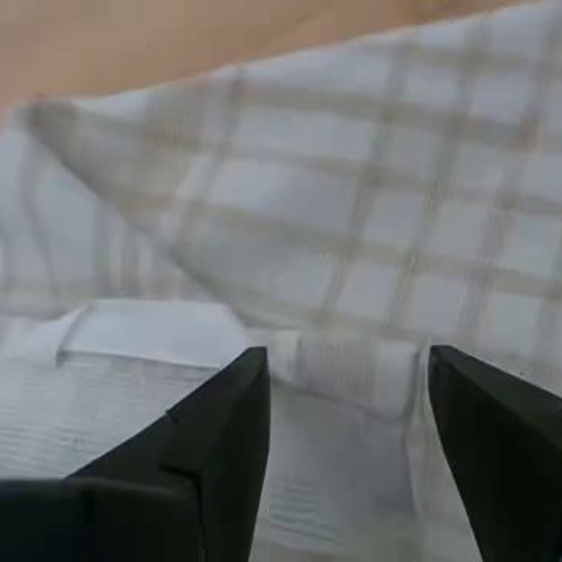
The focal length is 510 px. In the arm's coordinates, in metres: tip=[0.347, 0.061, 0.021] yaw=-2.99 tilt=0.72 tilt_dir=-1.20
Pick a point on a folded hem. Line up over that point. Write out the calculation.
Folded hem: at (334, 362)
Spot straight below the gripper: (356, 391)
Offset right in the image ≈ -0.005 m
Offset up in the image ≈ 0.008 m
Image right, in the arm's axes = (cos(yaw), sin(yaw)) = (cos(-2.99), sin(-2.99)) = (-0.989, -0.151)
Image up, in the arm's axes = (-sin(yaw), cos(yaw)) = (0.151, -0.989)
Move = offset right × image right + offset up × image up = -0.005 × (-0.989, -0.151) + 0.008 × (0.151, -0.989) = (0.006, -0.007) m
Target = tip + move = (0.347, 0.061) + (0.006, -0.007) = (0.353, 0.054) m
Distance to move = √(0.006² + (-0.007)²) = 0.009 m
Already lined up (within 0.02 m)? 0.009 < 0.02, so yes
